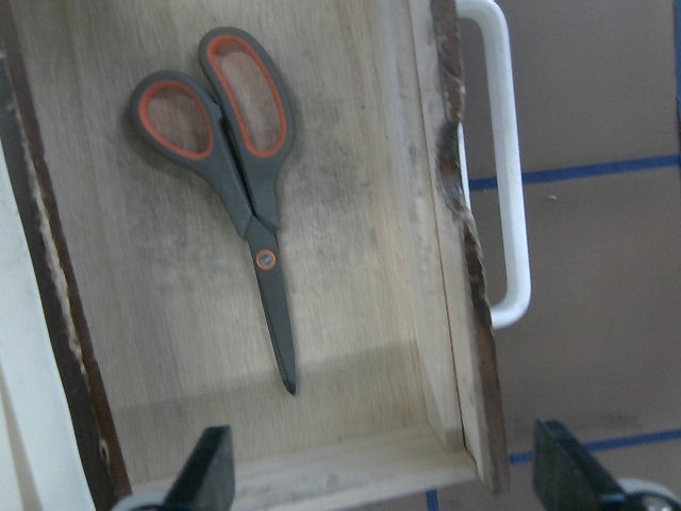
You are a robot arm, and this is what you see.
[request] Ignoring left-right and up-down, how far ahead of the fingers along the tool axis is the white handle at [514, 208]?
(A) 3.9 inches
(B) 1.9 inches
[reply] (A) 3.9 inches
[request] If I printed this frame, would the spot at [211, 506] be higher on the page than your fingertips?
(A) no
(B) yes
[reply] (A) no
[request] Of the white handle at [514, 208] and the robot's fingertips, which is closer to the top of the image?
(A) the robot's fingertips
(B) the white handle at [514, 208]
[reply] (B) the white handle at [514, 208]
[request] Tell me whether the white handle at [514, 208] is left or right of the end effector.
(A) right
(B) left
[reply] (A) right
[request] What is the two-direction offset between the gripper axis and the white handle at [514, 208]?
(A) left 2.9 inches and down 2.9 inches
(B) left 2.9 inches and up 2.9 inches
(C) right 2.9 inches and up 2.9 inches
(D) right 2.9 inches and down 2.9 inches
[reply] (C) right 2.9 inches and up 2.9 inches
